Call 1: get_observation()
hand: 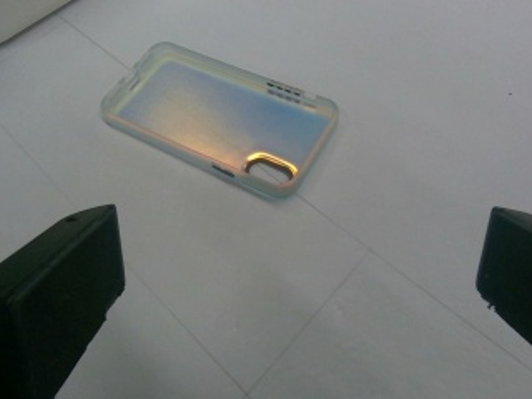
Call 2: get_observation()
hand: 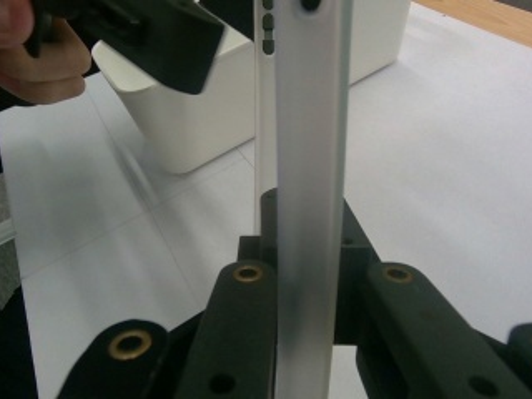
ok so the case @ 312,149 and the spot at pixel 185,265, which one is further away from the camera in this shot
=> spot at pixel 185,265
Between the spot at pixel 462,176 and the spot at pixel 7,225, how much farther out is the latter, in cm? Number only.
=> 105.8
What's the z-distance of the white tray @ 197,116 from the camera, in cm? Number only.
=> 27.5
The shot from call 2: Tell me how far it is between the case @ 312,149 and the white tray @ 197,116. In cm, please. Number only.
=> 22.5
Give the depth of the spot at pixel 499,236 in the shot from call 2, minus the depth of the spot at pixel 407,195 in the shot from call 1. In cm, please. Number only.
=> 3.4
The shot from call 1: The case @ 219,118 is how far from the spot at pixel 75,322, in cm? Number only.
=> 18.4
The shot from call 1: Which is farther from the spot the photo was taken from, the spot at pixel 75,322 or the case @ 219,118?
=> case @ 219,118
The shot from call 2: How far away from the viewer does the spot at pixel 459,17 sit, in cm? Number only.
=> 44.6
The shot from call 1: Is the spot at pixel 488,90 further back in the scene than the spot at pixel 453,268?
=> Yes
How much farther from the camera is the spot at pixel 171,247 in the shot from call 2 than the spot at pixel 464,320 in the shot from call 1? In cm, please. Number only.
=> 10.0
